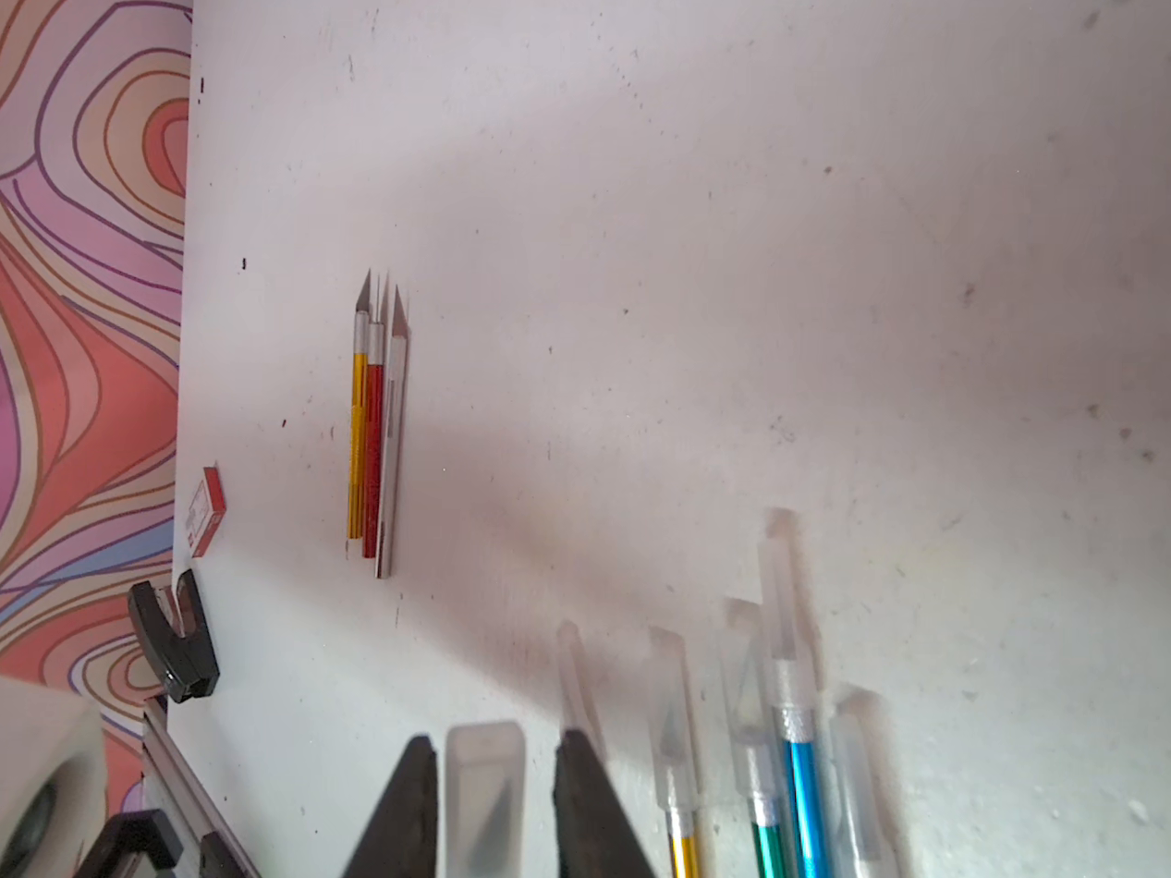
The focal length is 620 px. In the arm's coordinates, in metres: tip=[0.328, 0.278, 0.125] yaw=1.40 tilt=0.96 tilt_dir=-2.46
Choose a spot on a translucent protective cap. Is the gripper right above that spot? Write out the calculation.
Translucent protective cap: pixel (669, 704)
Where the gripper would land: (504, 767)
Error right in the image ≈ -0.043 m, ignoring height (the point only appears right of the landing spot because of the viewpoint)
Error up in the image ≈ -0.026 m, ignoring height (the point only appears above the landing spot because of the viewpoint)
Image right, in the arm's axes = (cos(yaw), sin(yaw)) = (cos(1.40), sin(1.40)) = (0.170, 0.985)
Image up, in the arm's axes = (-sin(yaw), cos(yaw)) = (-0.985, 0.170)
Move = error right × image right + error up × image up = -0.043 × (0.170, 0.985) + (-0.026) × (-0.985, 0.170) = (0.018, -0.047) m
Target = tip + move = (0.328, 0.278) + (0.018, -0.047) = (0.346, 0.231) m
Length of the move = √(0.018² + (-0.047)²) = 0.050 m
Lined up (within 0.02 m)? 0.050 ≥ 0.02, so no
